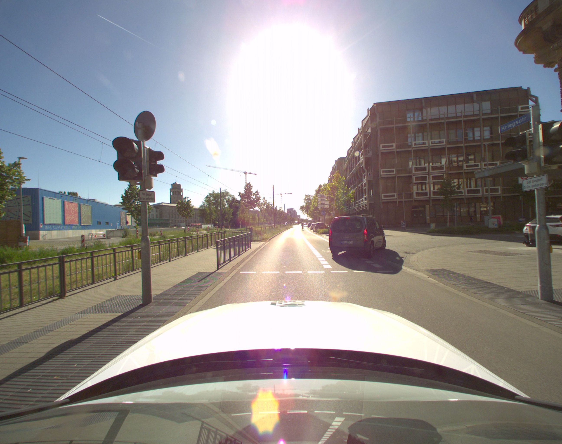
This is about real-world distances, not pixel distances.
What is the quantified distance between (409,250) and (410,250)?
9.0 inches

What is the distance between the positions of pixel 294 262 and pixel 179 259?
496 cm

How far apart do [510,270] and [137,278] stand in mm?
10553

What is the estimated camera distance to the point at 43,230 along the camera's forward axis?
111ft

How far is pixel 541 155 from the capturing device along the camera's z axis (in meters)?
6.88

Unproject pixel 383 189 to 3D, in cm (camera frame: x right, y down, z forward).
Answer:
(1652, -525, 3538)

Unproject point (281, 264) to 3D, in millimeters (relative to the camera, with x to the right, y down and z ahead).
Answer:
(-121, 1574, 7628)

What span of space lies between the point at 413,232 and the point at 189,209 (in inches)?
1114

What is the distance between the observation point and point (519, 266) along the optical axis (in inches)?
239

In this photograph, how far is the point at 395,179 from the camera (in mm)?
35104

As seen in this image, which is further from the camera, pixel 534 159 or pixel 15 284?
pixel 534 159

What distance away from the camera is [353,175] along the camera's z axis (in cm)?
4637

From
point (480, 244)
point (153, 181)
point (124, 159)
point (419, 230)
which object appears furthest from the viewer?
point (419, 230)

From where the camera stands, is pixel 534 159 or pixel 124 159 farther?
pixel 534 159

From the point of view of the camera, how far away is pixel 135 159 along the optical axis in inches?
152

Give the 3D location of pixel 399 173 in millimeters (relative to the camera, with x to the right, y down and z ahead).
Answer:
(19042, -7803, 35086)

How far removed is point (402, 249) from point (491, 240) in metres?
6.51

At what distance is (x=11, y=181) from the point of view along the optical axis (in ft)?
35.2

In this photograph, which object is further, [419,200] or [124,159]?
[419,200]

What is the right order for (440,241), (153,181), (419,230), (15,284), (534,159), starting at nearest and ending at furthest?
(153,181)
(15,284)
(534,159)
(440,241)
(419,230)

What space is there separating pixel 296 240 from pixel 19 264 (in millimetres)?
15234

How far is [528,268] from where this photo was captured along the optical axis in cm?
575

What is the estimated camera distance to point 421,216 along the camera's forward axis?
36.9m
